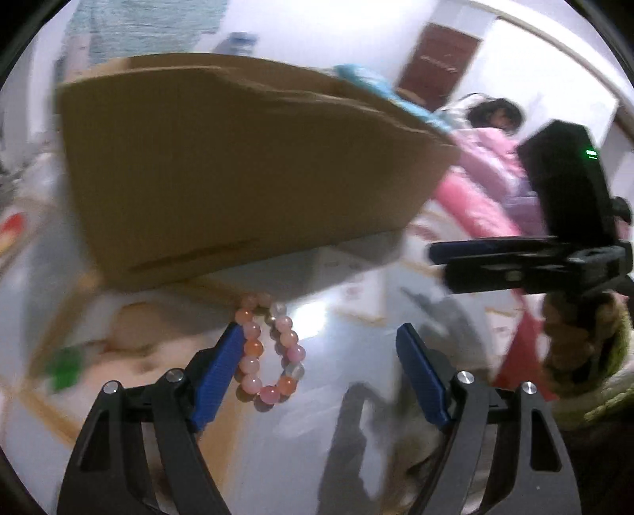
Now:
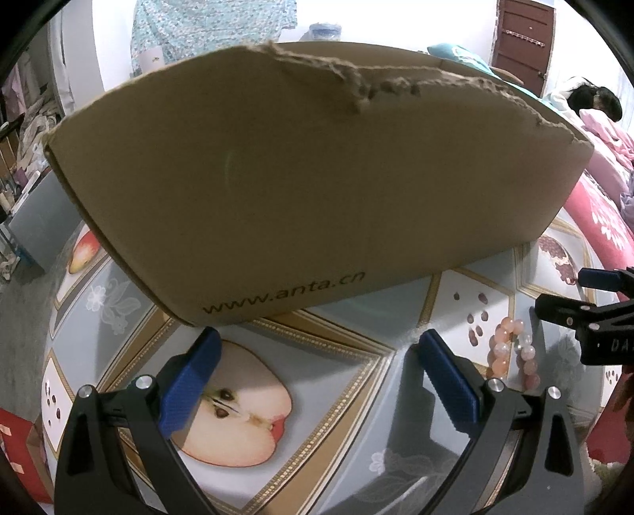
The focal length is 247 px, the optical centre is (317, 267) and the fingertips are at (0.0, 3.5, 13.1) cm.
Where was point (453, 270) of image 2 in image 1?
[329, 246]
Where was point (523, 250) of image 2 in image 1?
[395, 234]
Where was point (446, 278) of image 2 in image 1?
[325, 254]
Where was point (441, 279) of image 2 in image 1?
[321, 254]
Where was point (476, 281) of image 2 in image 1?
[350, 257]
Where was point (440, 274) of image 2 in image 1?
[318, 249]
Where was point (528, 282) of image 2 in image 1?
[399, 257]
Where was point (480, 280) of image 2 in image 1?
[354, 256]
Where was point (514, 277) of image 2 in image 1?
[385, 254]
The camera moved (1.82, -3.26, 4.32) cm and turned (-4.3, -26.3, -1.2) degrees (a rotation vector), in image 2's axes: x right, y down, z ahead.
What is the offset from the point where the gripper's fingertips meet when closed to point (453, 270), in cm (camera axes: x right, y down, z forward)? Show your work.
In image 1: (329, 246)
Lens distortion: noticeable, but triangulation still works here
Corrected for the turn = (329, 246) rotated by (4.3, 26.3, 1.2) degrees = (456, 224)
Disparity in y = 224 - 270 = -46 px
Pixels from centre = 224 - 267 = -43 px
Depth = (focal length * move down - pixels from centre * move ahead) / disparity = (247 * (-3.26) - (-43) * 4.32) / (-46) = (-805.22 - (-185.76)) / (-46) = -619.46 / (-46) = 13.5 cm
Right of the camera: about 8.4 cm
Down from the camera: about 0.2 cm
Offset = (right, down, depth) - fingertips = (8.4, 0.2, 13.5) - (0.0, 3.5, 13.1) = (8.4, -3.3, 0.4) cm
Between the fingers? no
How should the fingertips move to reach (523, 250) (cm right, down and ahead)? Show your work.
In image 1: (395, 234)
Lens distortion: too large to triangulate
Depth: about 15.5 cm
Right of the camera: about 17.6 cm
Down from the camera: about -1.4 cm
Offset = (right, down, depth) - fingertips = (17.6, -1.4, 15.5) - (0.0, 3.5, 13.1) = (17.6, -4.9, 2.4) cm
Between the fingers? no
